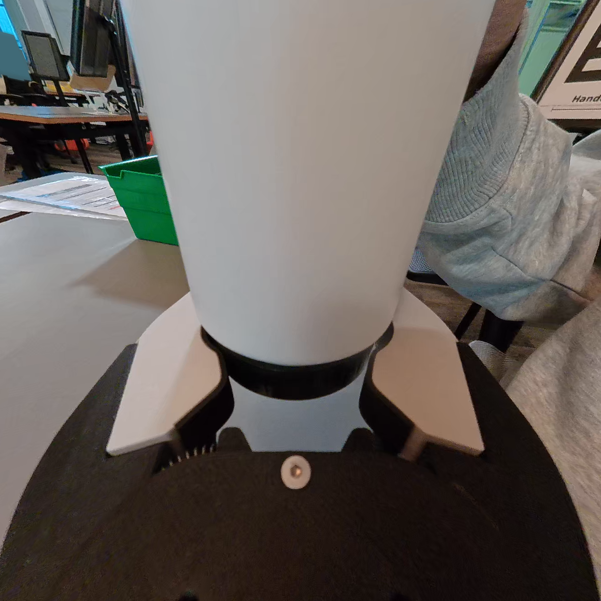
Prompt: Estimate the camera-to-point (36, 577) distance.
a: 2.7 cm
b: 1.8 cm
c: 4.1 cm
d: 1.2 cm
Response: c

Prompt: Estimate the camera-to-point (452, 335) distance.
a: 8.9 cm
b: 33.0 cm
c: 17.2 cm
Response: a

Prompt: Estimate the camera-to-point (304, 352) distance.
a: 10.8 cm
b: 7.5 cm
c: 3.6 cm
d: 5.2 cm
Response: b

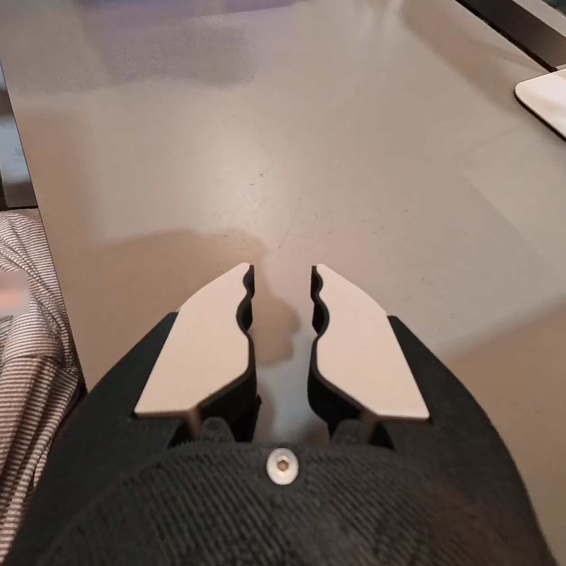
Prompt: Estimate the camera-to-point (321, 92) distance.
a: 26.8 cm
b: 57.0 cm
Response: a

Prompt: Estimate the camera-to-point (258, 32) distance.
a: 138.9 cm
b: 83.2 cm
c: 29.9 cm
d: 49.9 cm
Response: c

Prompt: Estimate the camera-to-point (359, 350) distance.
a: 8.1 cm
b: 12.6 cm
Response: a

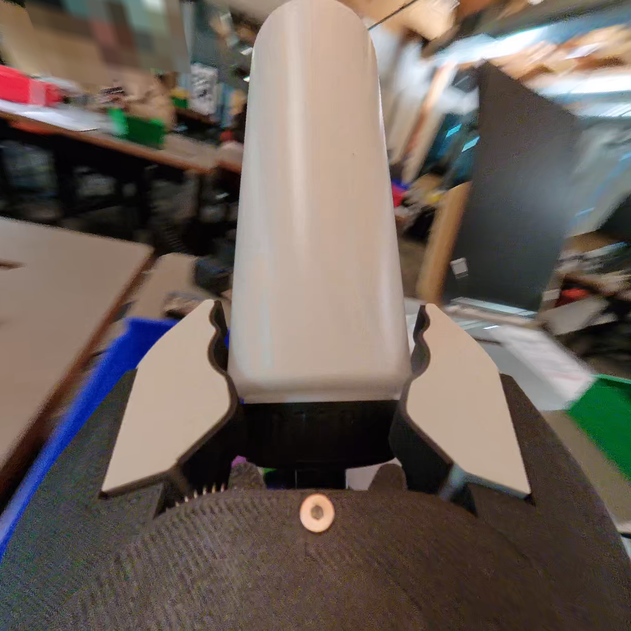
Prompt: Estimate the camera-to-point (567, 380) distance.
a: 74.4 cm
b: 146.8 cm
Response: a

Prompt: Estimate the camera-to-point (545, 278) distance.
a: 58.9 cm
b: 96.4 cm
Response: a

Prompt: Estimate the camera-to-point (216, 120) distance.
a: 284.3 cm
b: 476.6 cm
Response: a

